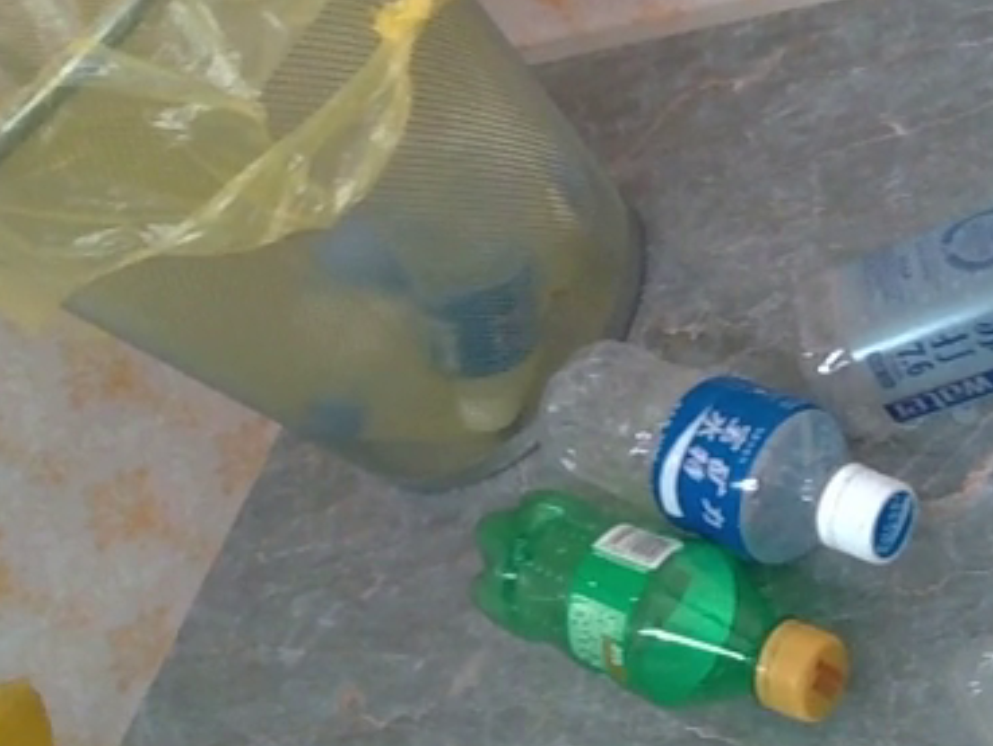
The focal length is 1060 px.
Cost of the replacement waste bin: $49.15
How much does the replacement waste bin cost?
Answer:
The replacement waste bin costs $49.15.
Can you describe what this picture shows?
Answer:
Empty plastic bottles lie on a grey marbled surface beside a mesh waste bin lined with a yellow plastic bag.
Edge to edge, how wide is the green bottle at pixel 649,607?
Answer:
57 millimeters
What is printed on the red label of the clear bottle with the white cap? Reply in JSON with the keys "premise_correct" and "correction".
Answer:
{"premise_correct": false, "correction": "The label on the clear bottle with the white cap is blue, not red, and has white characters on it."}
From the camera, how far is the green bottle at pixel 649,607?
Answer:
367 millimeters
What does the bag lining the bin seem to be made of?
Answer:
Thin, translucent plastic
